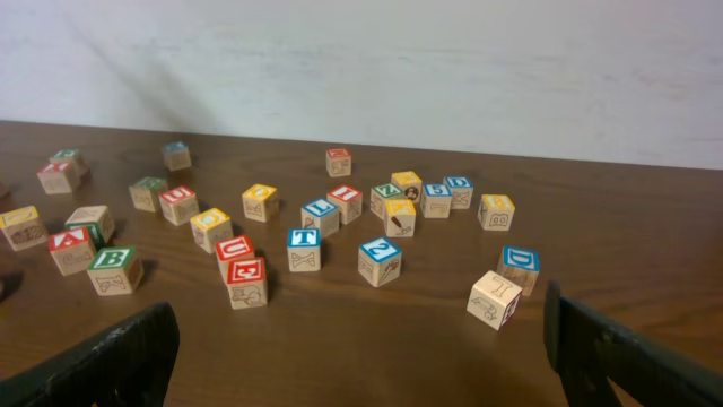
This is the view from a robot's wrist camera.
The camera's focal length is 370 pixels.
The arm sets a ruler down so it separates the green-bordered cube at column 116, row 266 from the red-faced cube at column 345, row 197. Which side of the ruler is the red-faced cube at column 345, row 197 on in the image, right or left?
right

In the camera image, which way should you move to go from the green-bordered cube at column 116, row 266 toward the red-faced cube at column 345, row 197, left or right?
right

